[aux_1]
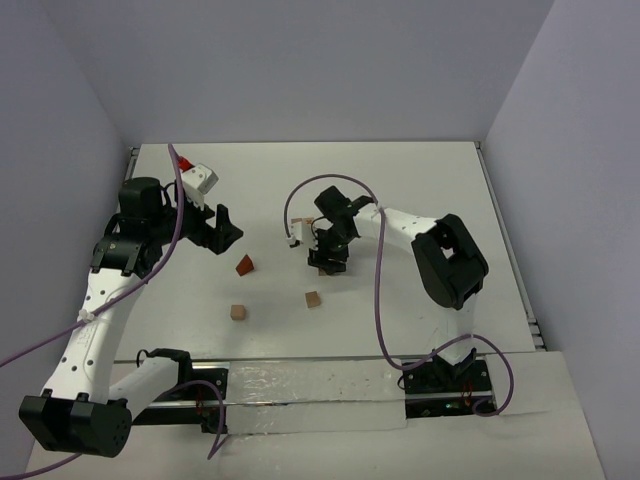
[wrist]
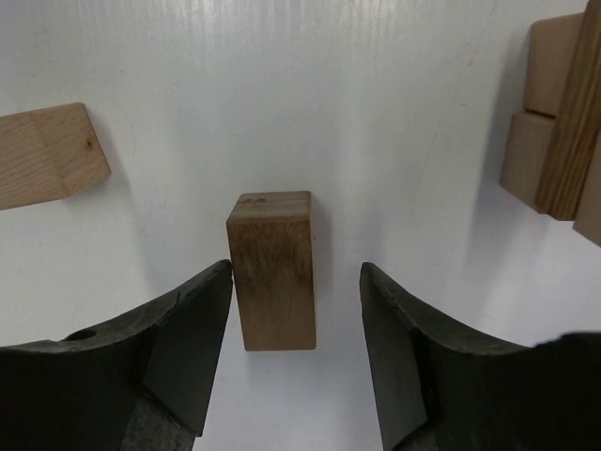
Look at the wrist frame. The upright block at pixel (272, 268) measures 1.1 inches across.
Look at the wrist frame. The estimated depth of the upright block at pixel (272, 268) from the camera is 5.2 inches.
